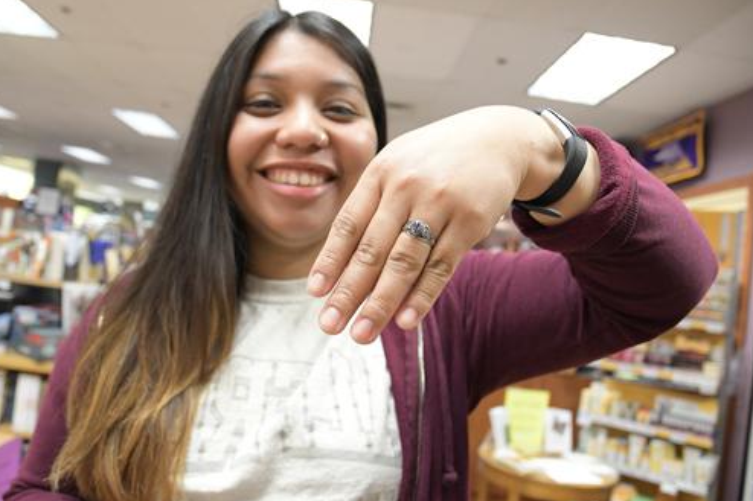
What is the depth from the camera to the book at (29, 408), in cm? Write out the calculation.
Edges: (30, 374), (21, 435)
True span across the line of sight ~ 28.0 cm
Apparent span = sqrt((30 - 21)**2 + (435 - 374)**2) = 62 px
Focal length ~ 520 px
Depth = focal length * true span / apparent span = 520 * 28.0 / 62 = 234.8 cm
